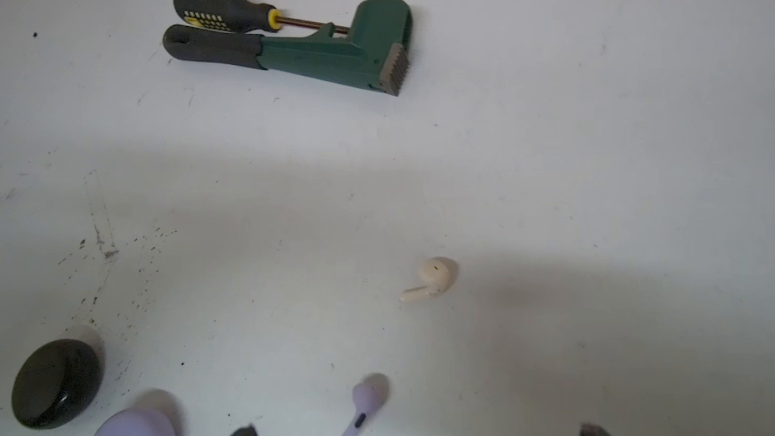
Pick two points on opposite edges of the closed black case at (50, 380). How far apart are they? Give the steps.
True size ≈ 4.7 cm
Opposite edges: (26, 359), (83, 409)
Apparent size = sqrt((83 - 26)^2 + (409 - 359)^2) = 76 px
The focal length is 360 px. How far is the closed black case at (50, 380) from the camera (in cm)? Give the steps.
Depth = focal length * true size / apparent size = 360 * 4.7 / 76 = 22.3 cm
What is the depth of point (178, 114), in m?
0.295
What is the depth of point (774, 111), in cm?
19.4
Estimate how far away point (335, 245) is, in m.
0.225
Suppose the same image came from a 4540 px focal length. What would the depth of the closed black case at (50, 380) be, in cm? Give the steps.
Depth = focal length * true size / apparent size = 4540 * 4.7 / 76 = 280.8 cm
